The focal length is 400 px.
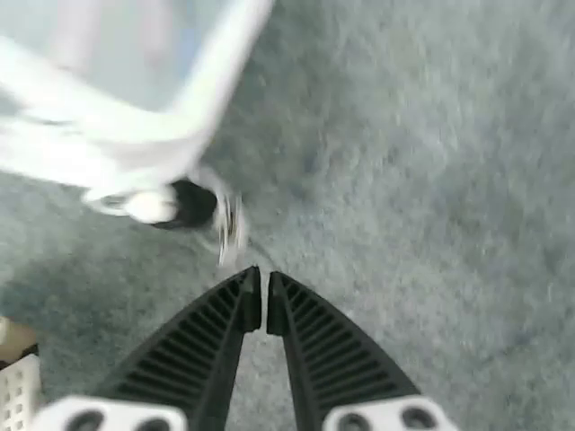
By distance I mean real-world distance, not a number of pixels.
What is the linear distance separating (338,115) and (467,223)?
4.20 inches

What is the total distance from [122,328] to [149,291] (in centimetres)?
3.1

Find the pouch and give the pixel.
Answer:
[117, 90]

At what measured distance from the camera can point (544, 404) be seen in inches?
10.46

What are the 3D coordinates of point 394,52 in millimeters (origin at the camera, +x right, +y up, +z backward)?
(61, 101, -250)

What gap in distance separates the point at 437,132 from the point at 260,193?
4.64 inches

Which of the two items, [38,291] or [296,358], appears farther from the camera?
[38,291]

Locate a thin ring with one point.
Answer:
(224, 229)

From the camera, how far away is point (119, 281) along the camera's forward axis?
26.5 centimetres

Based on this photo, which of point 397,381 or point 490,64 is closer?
point 397,381

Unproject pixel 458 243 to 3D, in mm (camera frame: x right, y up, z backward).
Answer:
(104, -18, -259)

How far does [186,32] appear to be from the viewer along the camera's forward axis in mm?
250

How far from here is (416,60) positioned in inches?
9.85

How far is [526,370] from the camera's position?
0.264m

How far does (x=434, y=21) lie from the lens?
24.9 cm

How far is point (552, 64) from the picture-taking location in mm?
251

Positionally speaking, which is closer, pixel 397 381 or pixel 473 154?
pixel 397 381

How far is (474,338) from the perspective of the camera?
10.37 inches

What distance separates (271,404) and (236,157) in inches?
6.44
